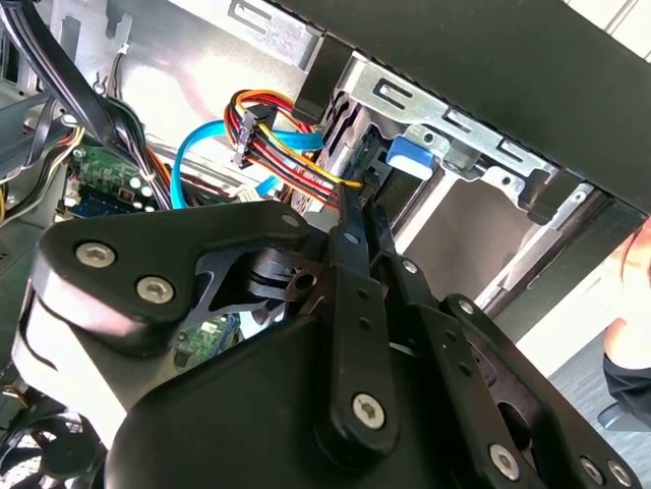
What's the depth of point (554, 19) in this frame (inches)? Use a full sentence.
Along the camera's viewing axis, point (554, 19) is 4.3 inches out.
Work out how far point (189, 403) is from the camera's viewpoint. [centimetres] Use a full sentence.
Along the camera's viewing axis, point (189, 403) is 6.0 centimetres out.
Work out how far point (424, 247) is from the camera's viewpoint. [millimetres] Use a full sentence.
Measured from the camera, point (424, 247) is 276 millimetres away.
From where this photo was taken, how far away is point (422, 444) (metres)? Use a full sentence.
Point (422, 444) lies at roughly 0.071 metres from the camera.
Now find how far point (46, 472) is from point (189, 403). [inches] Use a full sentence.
Point (46, 472) lies at a distance from point (189, 403) of about 14.1 inches.
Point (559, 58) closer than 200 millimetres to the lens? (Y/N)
Y
